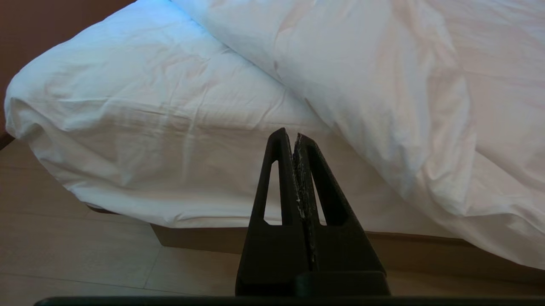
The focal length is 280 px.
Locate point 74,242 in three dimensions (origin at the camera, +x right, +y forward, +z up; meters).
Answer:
(-0.620, 0.845, -0.276)

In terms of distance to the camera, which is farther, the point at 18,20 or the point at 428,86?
the point at 18,20

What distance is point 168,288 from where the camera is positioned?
29.39 inches

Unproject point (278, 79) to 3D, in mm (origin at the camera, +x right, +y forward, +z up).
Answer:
(7, 416, 113)

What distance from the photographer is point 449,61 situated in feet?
1.114

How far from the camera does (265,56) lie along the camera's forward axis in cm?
41.7

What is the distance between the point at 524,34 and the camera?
529 mm

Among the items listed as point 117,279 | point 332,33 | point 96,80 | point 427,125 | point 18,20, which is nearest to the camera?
point 427,125

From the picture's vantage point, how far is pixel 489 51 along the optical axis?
0.471 metres

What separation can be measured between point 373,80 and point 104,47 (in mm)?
521

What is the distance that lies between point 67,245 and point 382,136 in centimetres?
97.6

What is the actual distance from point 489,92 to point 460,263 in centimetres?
45.7

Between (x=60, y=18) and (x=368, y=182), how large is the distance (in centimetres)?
172.3

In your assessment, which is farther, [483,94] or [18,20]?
[18,20]

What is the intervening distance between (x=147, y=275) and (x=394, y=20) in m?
0.838

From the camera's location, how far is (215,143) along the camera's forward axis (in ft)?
1.506

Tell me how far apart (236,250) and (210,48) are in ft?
1.795

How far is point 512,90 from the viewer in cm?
39.3

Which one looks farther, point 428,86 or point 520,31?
point 520,31

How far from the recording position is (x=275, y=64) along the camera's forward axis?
40.4 centimetres

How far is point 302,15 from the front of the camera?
1.442ft

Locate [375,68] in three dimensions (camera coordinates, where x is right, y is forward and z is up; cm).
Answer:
(11.9, 32.5, 10.2)

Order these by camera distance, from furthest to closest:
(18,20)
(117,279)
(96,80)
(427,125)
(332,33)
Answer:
1. (18,20)
2. (117,279)
3. (96,80)
4. (332,33)
5. (427,125)
